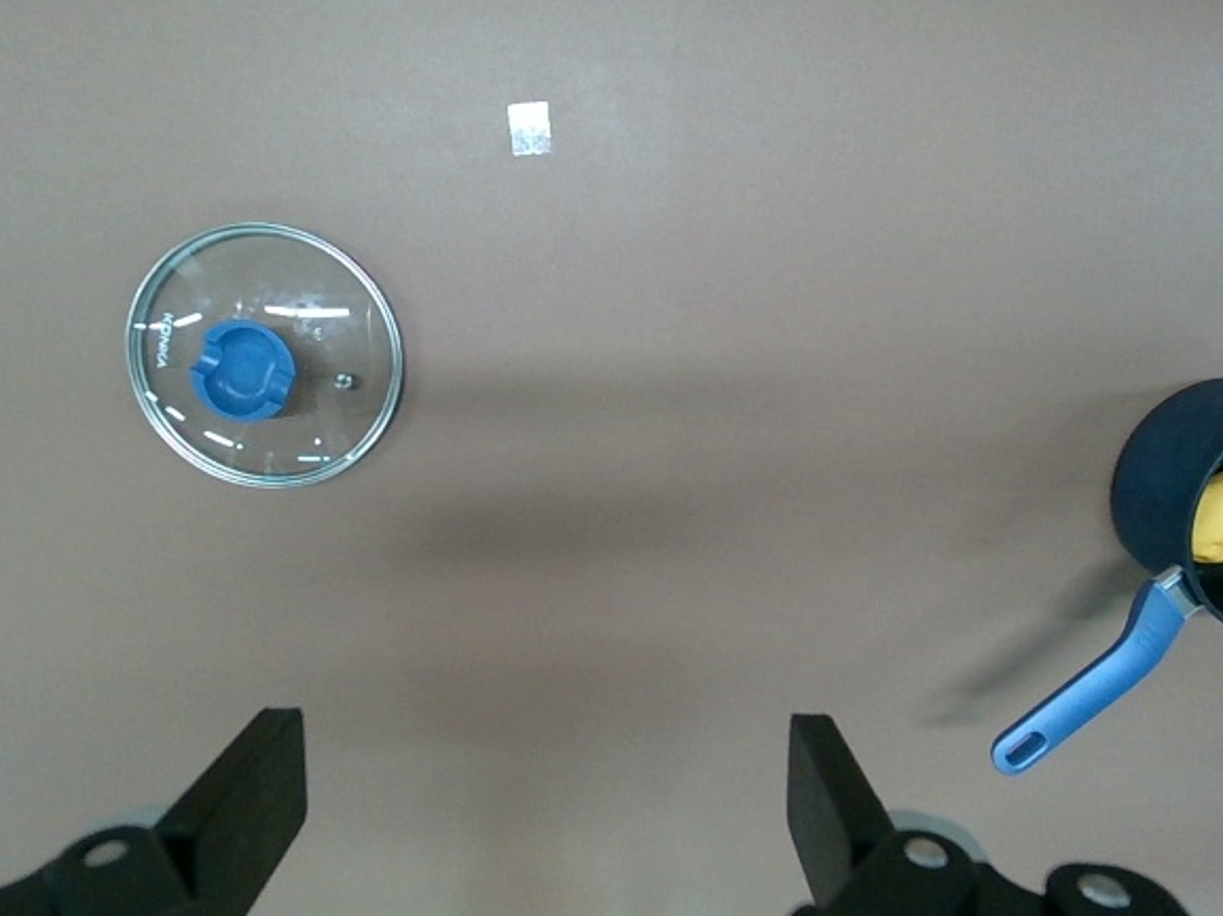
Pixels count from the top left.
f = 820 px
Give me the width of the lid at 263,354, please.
About 175 mm, judging by the image.
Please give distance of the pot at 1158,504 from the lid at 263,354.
My estimate is 591 mm.
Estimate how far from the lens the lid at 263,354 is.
Around 506 mm.
